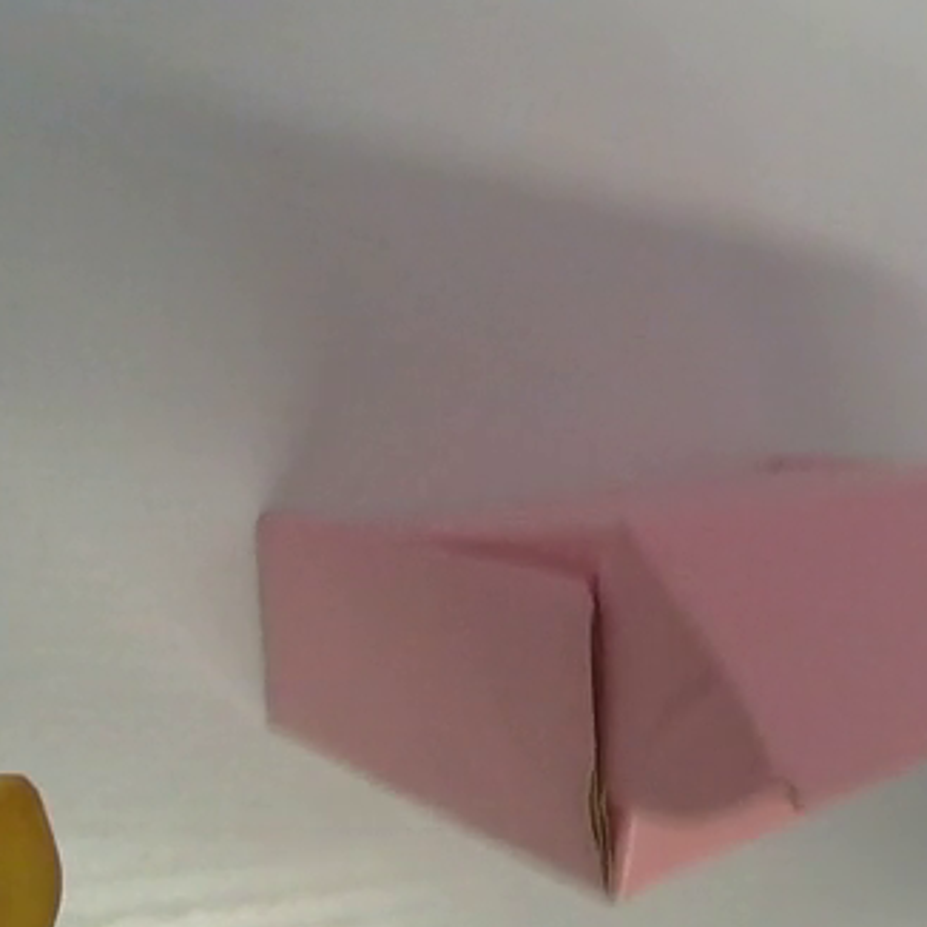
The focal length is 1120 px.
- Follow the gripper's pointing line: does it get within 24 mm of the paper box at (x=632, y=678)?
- yes
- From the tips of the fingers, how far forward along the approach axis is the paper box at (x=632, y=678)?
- approx. 39 mm
